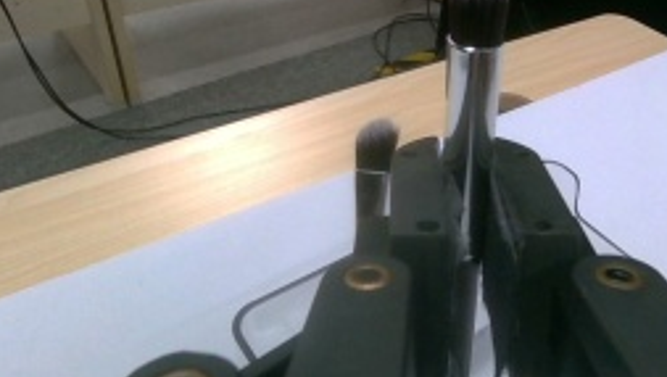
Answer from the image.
Which is closer: the brush located at <470, 98>, point <299, 180>? Use a full sentence.
In the comparison between the brush located at <470, 98> and point <299, 180>, the closer to the camera is the brush located at <470, 98>.

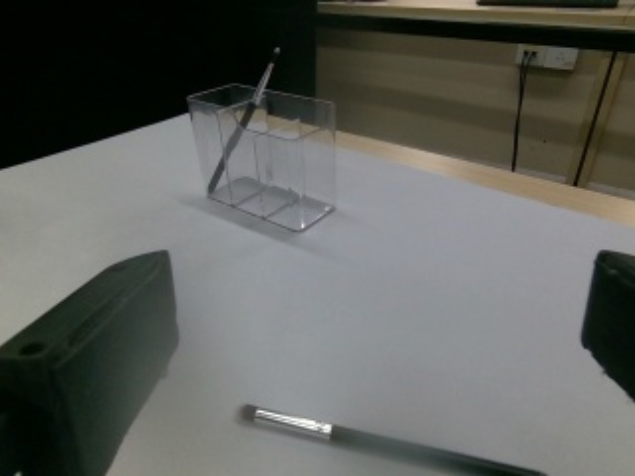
Which is closer: point <98, 409>, point <556, 74>? Use a full sentence.
In the comparison between point <98, 409> and point <556, 74>, the closer to the camera is point <98, 409>.

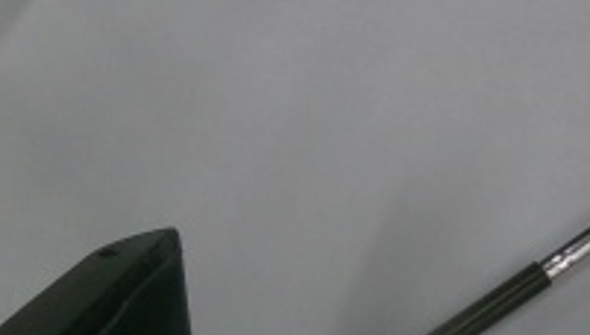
Which is closer: the brush located at <453, 333>, point <39, 207>? Use a full sentence.
In the comparison between the brush located at <453, 333> and point <39, 207>, the closer to the camera is the brush located at <453, 333>.

